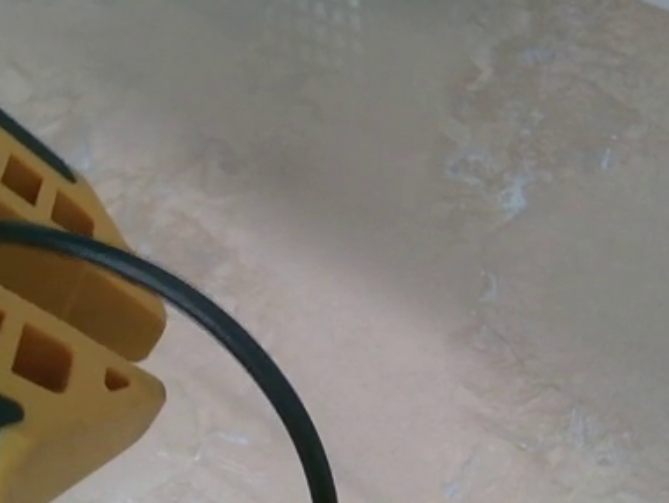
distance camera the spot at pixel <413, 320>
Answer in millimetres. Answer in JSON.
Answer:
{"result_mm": 308}
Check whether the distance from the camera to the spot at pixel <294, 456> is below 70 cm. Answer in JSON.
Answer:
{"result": true}
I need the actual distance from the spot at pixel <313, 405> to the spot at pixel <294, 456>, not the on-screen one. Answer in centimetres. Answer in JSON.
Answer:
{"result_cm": 2.4}
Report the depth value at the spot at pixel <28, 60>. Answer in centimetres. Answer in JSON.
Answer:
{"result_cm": 40.3}
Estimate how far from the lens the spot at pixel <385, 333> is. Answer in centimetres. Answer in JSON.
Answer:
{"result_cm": 30.8}
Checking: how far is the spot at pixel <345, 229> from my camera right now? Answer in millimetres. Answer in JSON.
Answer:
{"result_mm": 329}
